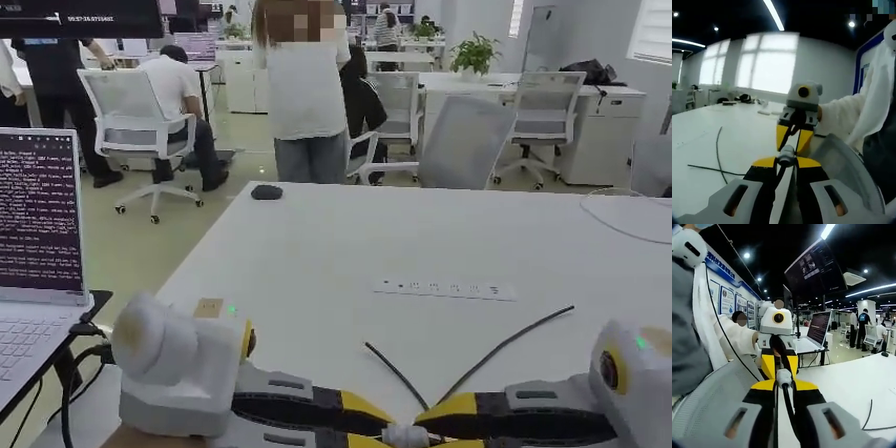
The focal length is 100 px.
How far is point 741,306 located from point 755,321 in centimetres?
170.5

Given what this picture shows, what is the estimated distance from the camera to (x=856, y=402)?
0.251 meters

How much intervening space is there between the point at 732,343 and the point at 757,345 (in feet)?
0.611

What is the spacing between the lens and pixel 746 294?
3.129 meters

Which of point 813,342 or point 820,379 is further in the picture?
point 813,342

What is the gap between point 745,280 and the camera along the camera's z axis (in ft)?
9.118

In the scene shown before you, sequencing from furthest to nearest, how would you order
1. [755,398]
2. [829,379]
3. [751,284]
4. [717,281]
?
[751,284]
[717,281]
[829,379]
[755,398]

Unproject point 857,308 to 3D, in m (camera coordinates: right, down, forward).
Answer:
(4.594, -1.755, 4.724)

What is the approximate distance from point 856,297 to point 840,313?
1.571m

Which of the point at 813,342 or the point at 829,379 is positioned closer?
the point at 829,379

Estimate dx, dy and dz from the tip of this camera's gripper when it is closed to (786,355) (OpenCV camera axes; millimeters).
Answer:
(-2, -28, 49)

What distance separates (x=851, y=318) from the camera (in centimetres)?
309.9

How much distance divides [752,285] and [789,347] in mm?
3939

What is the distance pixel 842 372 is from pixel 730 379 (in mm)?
610

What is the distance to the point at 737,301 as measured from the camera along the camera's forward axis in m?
2.373

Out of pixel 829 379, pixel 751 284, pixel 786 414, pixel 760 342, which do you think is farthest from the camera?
pixel 751 284

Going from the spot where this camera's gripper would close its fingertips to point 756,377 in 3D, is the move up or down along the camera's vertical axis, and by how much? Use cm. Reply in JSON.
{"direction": "down", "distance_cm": 9.6}

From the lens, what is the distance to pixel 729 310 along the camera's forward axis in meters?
1.993

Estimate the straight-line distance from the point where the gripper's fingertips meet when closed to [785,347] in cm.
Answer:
8.2

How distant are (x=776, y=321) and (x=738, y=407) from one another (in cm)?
19.5

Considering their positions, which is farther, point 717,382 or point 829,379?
point 829,379

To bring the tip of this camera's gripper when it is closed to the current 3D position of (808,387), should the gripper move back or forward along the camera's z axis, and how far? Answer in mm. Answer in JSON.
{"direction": "back", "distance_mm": 40}

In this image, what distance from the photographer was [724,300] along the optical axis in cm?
172.2

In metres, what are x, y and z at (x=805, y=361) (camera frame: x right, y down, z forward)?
(0.529, 0.611, 2.314)

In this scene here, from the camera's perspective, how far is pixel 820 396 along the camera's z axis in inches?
2.59

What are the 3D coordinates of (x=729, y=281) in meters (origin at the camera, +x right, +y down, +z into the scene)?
(-1.279, -1.273, 1.791)

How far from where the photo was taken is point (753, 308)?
162.95 inches
